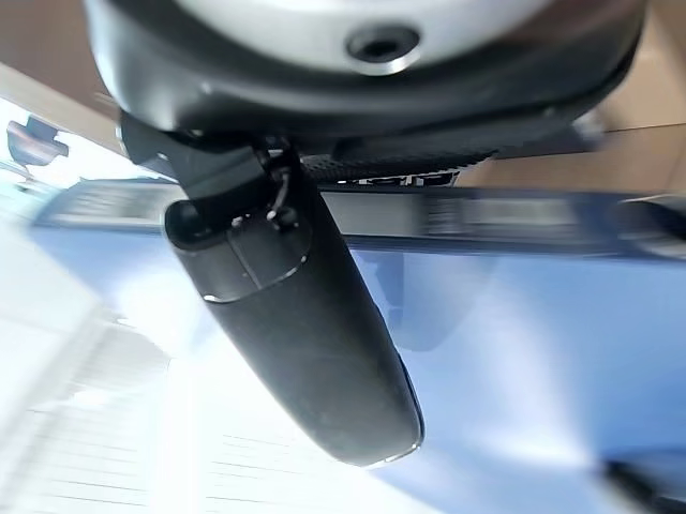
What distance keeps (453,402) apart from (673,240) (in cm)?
9.2

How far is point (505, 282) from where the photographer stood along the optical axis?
94mm

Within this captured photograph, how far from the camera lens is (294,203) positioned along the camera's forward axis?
6.2 centimetres

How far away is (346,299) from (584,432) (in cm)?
12.9

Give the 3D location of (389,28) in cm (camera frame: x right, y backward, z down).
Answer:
(0.6, -4.1, -3.1)

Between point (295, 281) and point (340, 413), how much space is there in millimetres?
42

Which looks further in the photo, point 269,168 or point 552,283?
point 552,283

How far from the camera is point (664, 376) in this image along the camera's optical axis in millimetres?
104

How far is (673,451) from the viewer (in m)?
0.128

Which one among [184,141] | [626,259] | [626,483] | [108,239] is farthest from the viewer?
[626,483]

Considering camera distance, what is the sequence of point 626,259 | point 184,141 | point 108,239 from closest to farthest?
point 184,141 < point 626,259 < point 108,239

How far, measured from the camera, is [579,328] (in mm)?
99

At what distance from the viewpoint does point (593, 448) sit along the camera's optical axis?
0.449ft

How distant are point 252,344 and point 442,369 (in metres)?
0.081

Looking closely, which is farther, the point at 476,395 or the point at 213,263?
the point at 476,395

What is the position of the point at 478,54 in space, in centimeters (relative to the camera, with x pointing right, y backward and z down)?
(1.9, -4.5, -3.0)

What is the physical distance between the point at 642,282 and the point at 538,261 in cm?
2.9

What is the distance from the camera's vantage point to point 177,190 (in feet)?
0.359

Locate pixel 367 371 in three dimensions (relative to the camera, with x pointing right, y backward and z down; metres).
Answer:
(0.006, -0.079, 0.025)

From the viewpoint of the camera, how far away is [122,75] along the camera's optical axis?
49mm

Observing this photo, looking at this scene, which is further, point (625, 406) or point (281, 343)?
point (625, 406)

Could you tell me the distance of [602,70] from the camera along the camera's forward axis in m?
0.047
